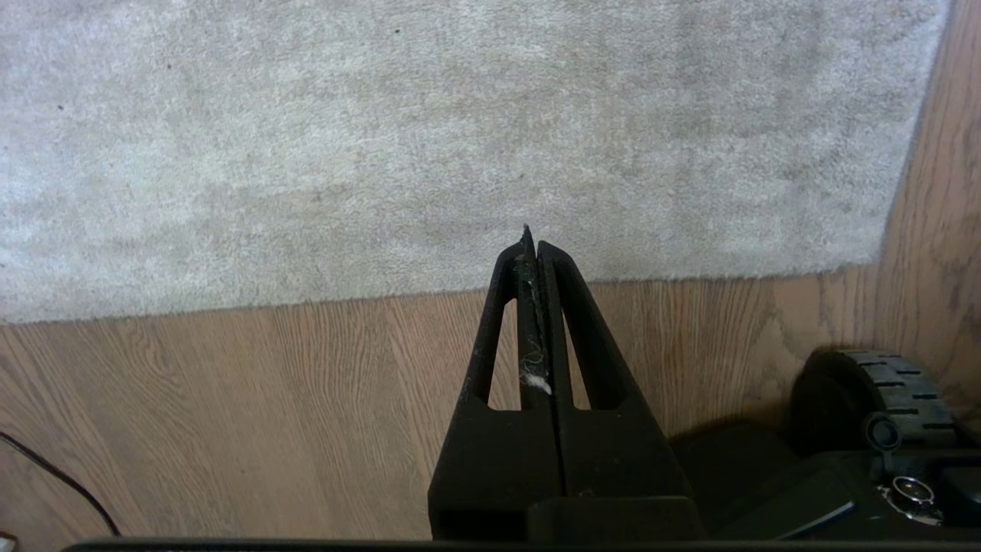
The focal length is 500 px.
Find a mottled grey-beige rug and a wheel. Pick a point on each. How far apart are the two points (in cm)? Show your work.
Mottled grey-beige rug: at (273, 152), depth ~ 45.1 cm
Wheel: at (853, 384), depth ~ 45.0 cm
Offset across the image ~ 57.0 cm
Depth offset = 45.1 - 45.0 = 0.1 cm
Total distance = sqrt(offset across the image**2 + depth offset**2) = sqrt(57.0**2 + 0.1**2) = 57.0 cm
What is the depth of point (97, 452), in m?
0.64
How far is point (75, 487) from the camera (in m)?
0.67
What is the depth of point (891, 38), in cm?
39.1
